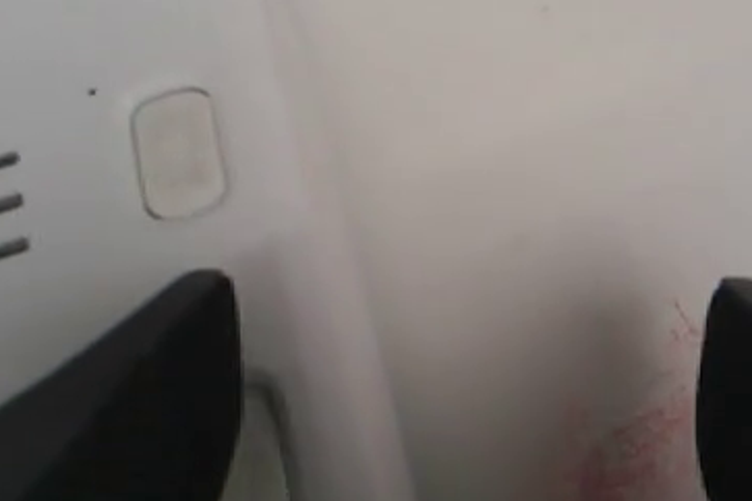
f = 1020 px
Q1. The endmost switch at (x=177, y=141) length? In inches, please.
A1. 0.7 in.

